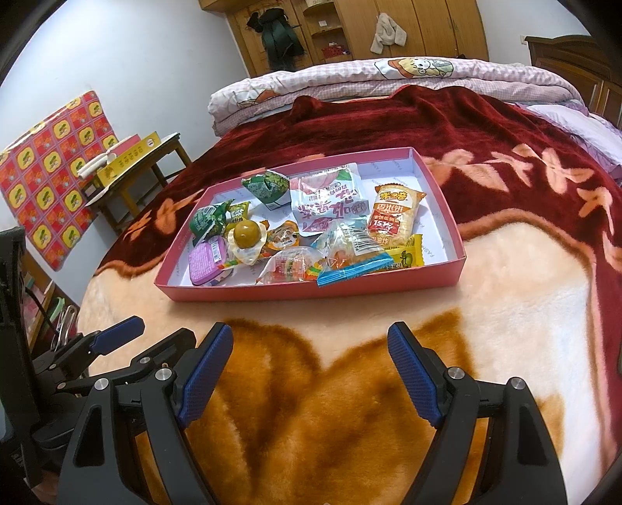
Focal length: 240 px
The camera is separated from the spot at (386, 116) by 19.0 in.
The camera is separated from the purple tin at (208, 261) by 8.8 in.
The pink shallow box at (311, 291) and the purple tin at (208, 261) are 4.6 in apart.
The distance from the camera to the white-and-pink pouch at (331, 204) is 8.2 in.
In the depth comparison of the pink shallow box at (311, 291) and the spot at (111, 205), the closer one is the pink shallow box at (311, 291).
